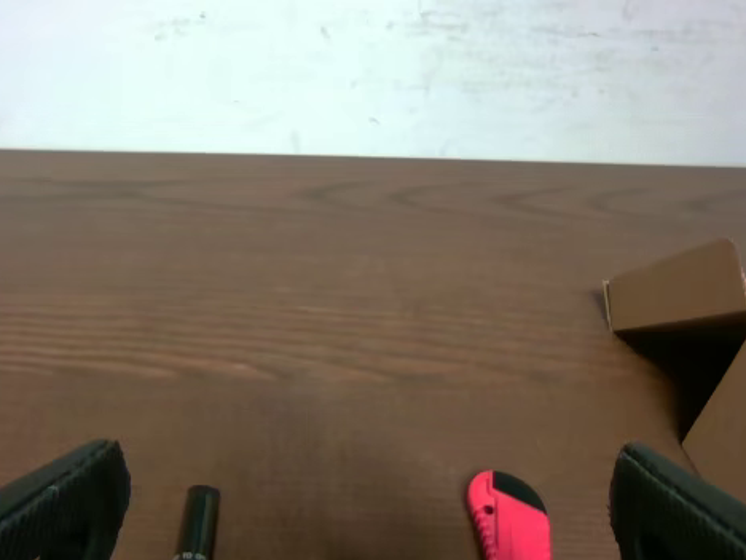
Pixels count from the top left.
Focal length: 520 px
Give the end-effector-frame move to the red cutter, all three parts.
6.8 cm right, 12.7 cm down, 10.4 cm forward.
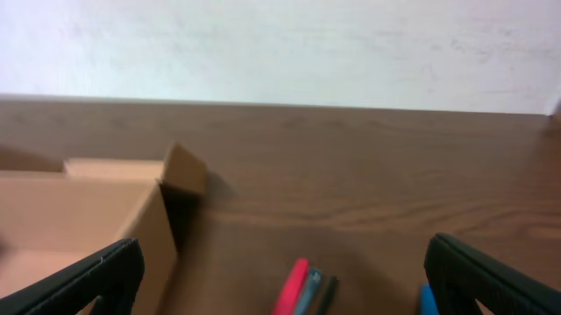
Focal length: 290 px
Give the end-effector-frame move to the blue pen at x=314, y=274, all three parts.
3.3 cm right, 13.7 cm down, 12.2 cm forward.
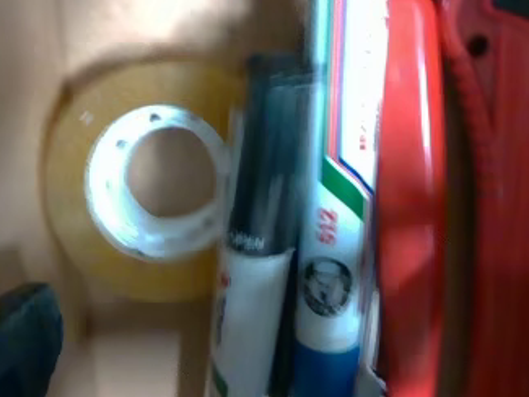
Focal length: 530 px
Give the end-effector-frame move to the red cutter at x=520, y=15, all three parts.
4.9 cm right, 4.3 cm up, 4.4 cm forward.
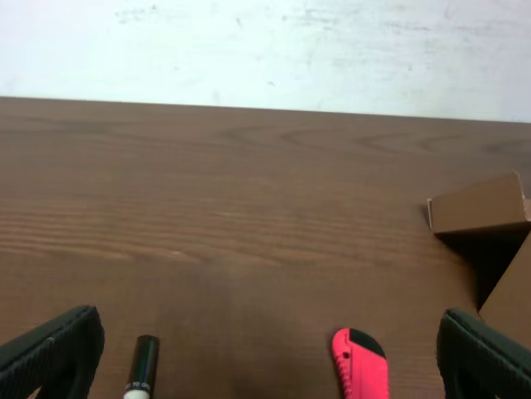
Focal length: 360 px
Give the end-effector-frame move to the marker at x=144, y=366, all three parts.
7.8 cm left, 12.6 cm down, 8.9 cm forward.
